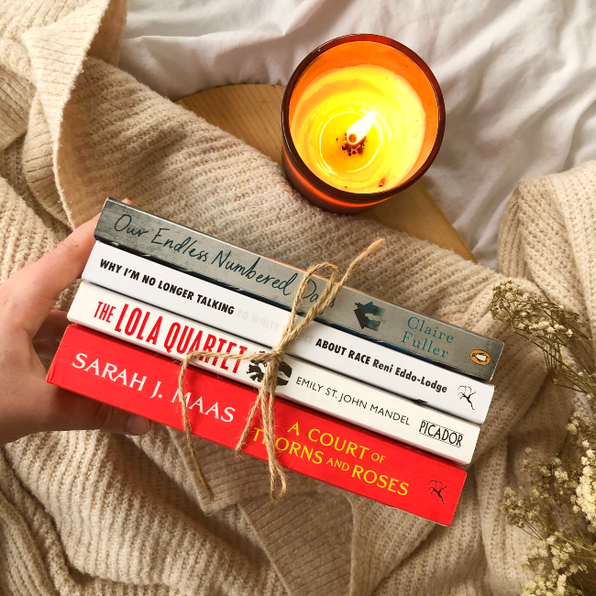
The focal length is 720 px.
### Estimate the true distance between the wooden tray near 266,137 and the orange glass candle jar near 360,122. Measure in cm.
7.0 cm

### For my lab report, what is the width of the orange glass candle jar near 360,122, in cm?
8.8 cm

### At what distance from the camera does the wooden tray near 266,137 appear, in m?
0.426 m

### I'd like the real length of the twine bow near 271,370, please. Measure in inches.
5.2 in

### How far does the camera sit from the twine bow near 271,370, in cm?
30.9 cm

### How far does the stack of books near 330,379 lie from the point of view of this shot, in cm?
31.8 cm

